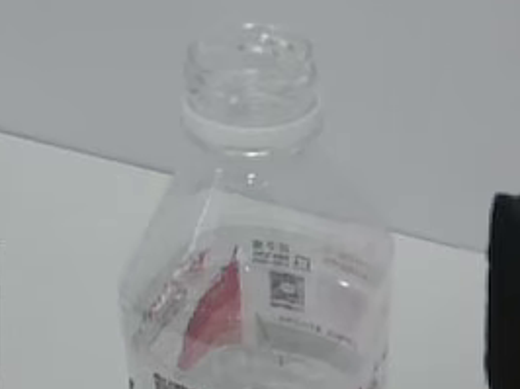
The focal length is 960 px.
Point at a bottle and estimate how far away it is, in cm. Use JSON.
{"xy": [255, 278], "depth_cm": 22.2}
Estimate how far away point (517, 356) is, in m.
0.108
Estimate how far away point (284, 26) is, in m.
0.502
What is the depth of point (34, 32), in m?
0.580
